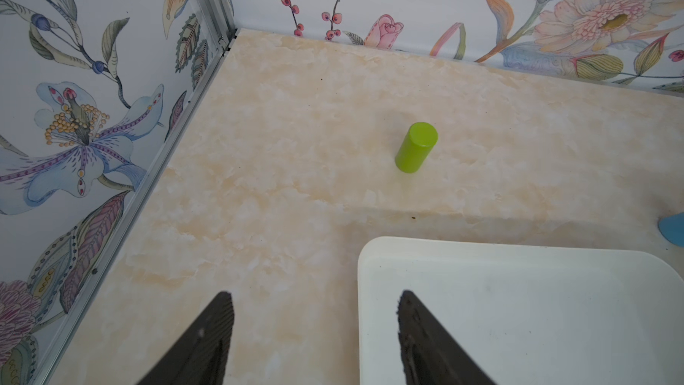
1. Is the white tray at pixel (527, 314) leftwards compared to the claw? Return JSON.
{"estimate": false}
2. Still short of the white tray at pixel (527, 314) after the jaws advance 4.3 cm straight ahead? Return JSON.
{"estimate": true}
